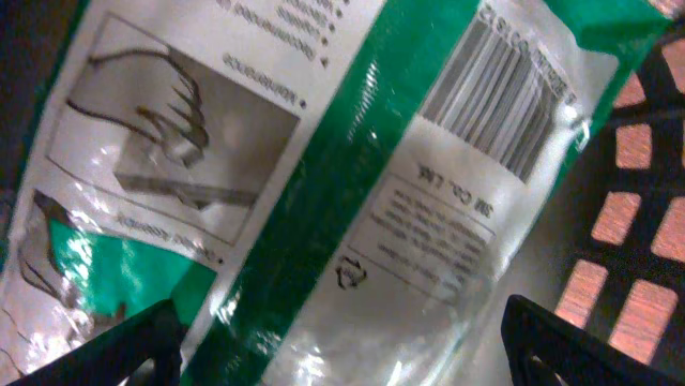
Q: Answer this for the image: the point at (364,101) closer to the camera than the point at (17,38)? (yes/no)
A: Yes.
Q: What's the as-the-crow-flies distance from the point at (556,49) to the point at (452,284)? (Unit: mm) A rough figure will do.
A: The distance is about 70 mm.
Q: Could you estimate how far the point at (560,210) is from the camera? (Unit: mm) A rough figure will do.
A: 150 mm, roughly.
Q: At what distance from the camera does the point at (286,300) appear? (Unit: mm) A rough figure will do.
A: Around 93 mm.
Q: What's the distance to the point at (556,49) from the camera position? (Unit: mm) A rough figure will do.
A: Somewhere near 93 mm.
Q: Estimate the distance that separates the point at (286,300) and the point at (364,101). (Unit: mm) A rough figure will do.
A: 56 mm
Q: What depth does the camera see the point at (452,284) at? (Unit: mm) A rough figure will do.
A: The point at (452,284) sits about 97 mm away.
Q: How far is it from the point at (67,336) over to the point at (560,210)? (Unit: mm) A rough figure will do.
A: Somewhere around 181 mm.
